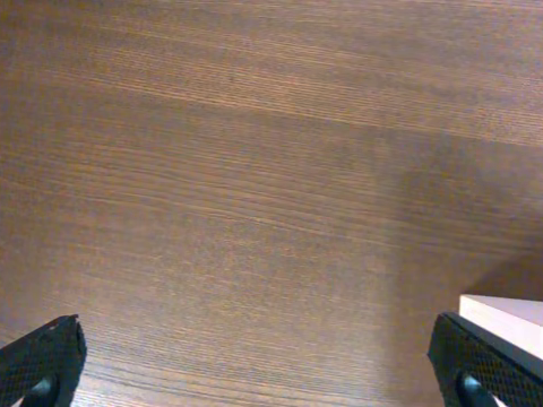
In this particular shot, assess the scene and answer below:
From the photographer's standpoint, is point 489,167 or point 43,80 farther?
point 43,80

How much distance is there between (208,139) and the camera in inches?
13.63

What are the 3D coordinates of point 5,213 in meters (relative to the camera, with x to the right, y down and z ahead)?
(-0.263, 0.009, 0.352)

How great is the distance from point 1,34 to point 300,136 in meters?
0.325

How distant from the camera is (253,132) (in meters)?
0.344

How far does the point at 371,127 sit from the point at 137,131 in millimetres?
221

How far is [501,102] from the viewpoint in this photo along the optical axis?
1.096ft

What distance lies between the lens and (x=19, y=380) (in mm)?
69

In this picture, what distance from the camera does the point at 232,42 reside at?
352mm

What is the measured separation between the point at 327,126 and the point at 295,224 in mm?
95

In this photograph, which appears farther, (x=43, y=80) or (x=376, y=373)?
(x=43, y=80)

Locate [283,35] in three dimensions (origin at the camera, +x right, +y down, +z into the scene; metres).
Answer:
(0.011, -0.160, 0.350)

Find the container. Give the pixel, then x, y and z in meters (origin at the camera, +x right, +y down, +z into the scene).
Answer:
[531,317], at (0.177, 0.077, 0.252)

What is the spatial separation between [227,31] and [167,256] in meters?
0.223

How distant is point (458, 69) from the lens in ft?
1.110

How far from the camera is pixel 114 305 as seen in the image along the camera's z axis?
339 mm

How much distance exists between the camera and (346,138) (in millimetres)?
339
